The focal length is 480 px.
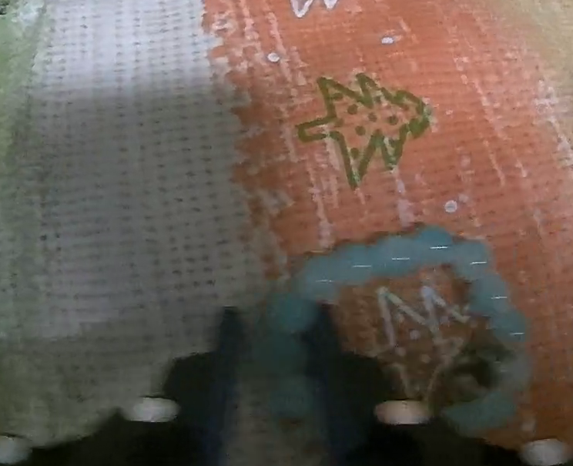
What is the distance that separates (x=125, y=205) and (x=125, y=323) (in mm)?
34

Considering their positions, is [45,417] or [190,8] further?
[190,8]

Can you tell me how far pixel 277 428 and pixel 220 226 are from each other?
5.6cm

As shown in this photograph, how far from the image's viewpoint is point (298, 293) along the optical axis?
12.2 cm

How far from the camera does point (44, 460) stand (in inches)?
2.57

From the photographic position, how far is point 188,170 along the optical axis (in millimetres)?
134

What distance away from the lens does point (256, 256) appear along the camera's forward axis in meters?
0.126

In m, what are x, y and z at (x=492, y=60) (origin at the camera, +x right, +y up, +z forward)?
(0.075, 0.062, 0.153)

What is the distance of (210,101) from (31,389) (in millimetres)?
100

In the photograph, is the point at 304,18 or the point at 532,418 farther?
the point at 304,18

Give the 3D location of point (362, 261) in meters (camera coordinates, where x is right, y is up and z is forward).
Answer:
(0.020, -0.008, 0.126)

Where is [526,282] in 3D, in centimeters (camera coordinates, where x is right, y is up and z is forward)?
(6.9, -1.5, 12.4)

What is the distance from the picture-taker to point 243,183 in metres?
0.133

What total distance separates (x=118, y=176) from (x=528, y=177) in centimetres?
12.6

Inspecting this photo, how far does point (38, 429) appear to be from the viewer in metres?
0.106

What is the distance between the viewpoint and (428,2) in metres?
0.162

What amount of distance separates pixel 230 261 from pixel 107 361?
42 millimetres

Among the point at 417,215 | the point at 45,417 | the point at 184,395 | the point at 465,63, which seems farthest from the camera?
the point at 465,63

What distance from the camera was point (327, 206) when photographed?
0.131m

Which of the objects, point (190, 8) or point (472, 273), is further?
point (190, 8)

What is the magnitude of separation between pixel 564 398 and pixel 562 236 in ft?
0.163

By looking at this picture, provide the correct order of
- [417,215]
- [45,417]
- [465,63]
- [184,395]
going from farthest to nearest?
[465,63] → [417,215] → [45,417] → [184,395]

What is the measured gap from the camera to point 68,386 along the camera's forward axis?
0.111 m
